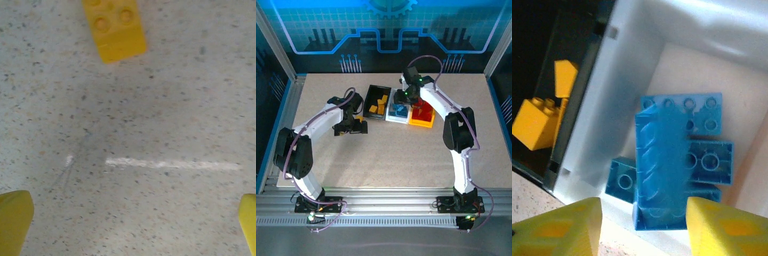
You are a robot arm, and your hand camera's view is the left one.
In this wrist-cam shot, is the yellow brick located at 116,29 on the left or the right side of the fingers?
I'd say left.
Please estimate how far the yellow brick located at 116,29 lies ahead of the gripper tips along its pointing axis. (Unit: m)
That'd be 0.075 m.
